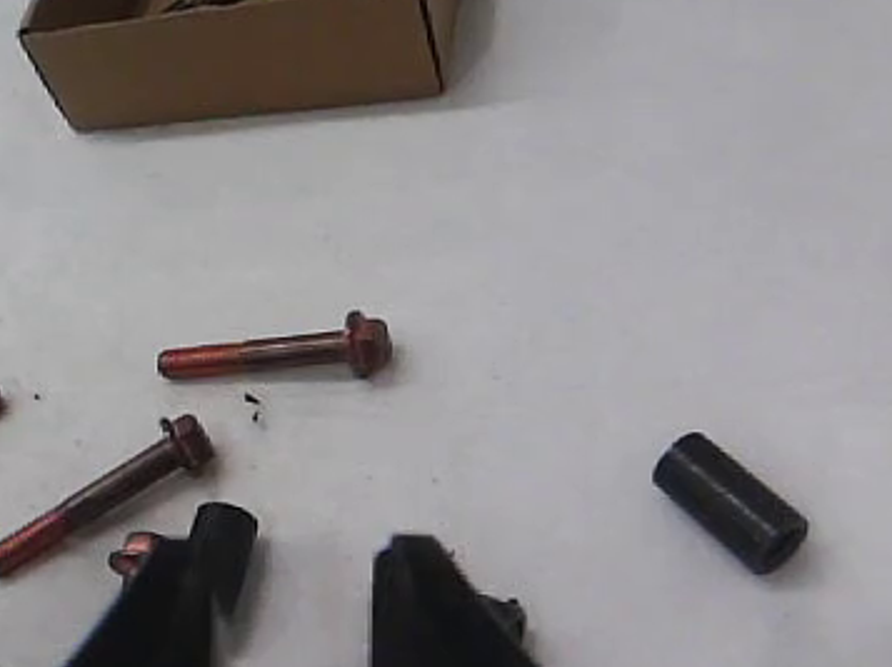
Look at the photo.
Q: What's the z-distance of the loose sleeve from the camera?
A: 11.6 inches
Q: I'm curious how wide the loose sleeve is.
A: 0.7 inches
